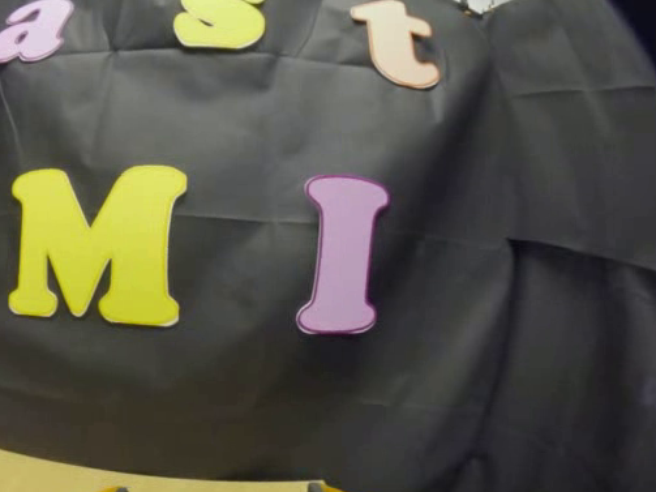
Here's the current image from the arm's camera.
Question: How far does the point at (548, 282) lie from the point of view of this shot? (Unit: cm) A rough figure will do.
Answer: 89cm.

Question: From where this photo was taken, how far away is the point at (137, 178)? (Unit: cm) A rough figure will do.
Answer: 69cm.

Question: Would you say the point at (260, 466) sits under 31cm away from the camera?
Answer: No.

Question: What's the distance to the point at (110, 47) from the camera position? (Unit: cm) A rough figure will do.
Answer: 71cm.

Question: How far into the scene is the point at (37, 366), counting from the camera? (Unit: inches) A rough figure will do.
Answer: 24in.

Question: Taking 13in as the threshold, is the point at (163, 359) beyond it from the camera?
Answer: Yes.

